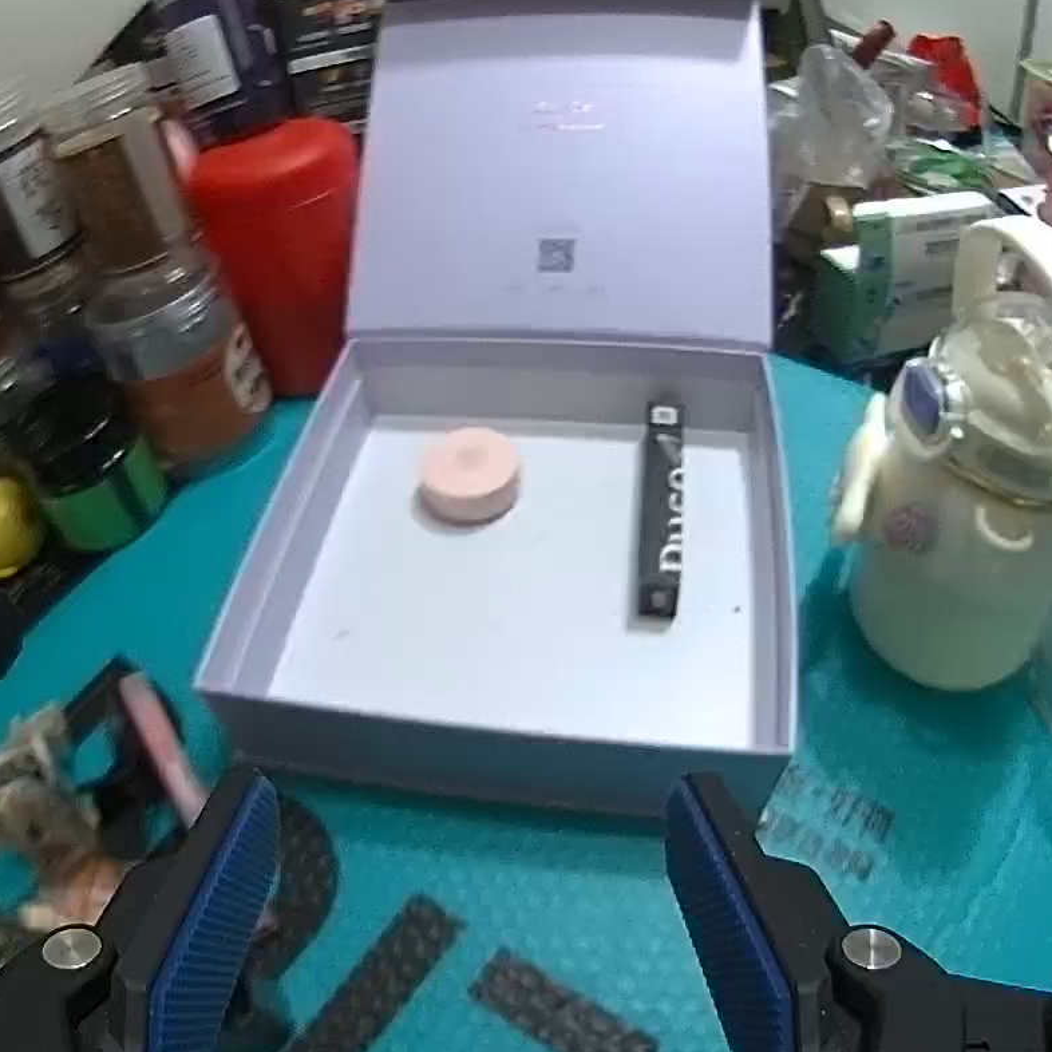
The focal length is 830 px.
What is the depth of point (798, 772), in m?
0.31
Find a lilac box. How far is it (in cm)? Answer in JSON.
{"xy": [566, 174], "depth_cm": 40.0}
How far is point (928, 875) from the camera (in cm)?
27.2
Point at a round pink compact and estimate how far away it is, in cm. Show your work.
Position in the image: (470, 470)
Edge pixels: (420, 475), (518, 475)
Size in pixels = 518 - 420 = 98 px
True size ≈ 4.8 cm
Depth = focal length · true size / size in pixels = 830 · 4.8 / 98 = 40.7 cm
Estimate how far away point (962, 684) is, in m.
0.30
